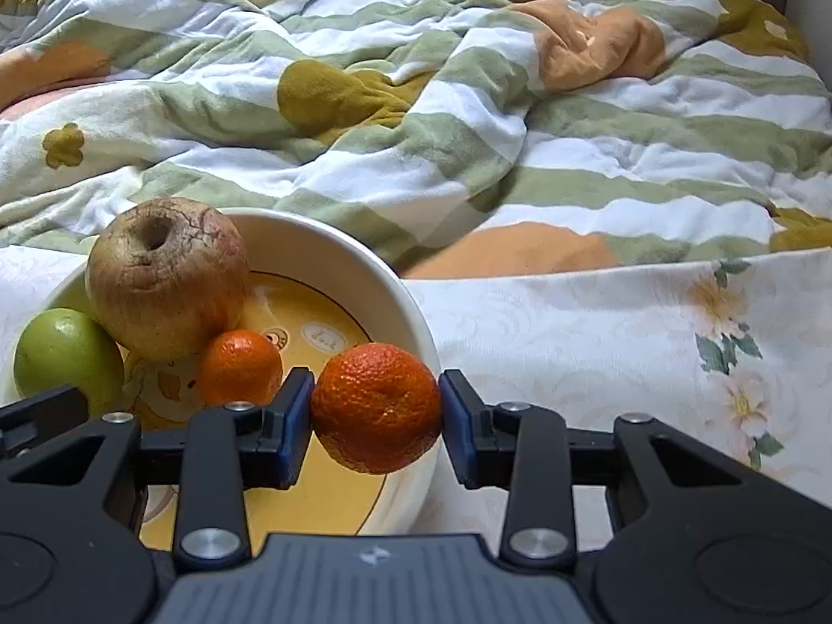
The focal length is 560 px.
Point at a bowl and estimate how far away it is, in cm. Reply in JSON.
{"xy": [337, 500], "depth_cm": 19.9}
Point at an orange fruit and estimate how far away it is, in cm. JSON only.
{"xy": [374, 402], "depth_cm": 12.0}
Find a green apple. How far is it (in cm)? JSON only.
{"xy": [63, 344], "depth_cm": 20.0}
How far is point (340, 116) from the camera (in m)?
0.60
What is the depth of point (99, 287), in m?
0.21
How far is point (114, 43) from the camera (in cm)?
74.1
